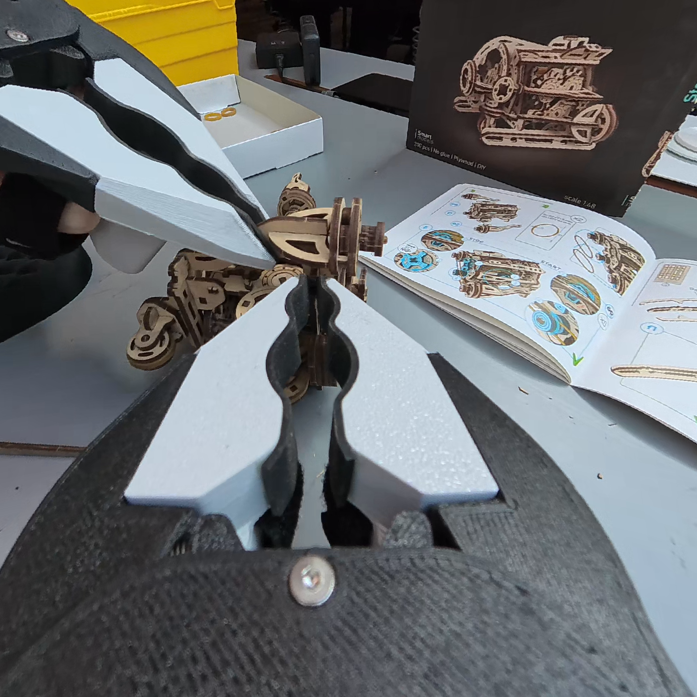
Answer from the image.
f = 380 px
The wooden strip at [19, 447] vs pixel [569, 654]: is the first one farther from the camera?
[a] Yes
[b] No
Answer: a
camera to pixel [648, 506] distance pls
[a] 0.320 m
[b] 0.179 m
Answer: b
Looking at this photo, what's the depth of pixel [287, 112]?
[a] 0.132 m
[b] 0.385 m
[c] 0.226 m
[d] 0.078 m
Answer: b
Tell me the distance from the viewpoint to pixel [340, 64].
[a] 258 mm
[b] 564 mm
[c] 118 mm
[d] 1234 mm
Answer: b
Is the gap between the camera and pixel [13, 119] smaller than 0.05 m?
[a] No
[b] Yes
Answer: a
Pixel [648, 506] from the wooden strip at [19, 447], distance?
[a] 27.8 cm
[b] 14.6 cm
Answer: a
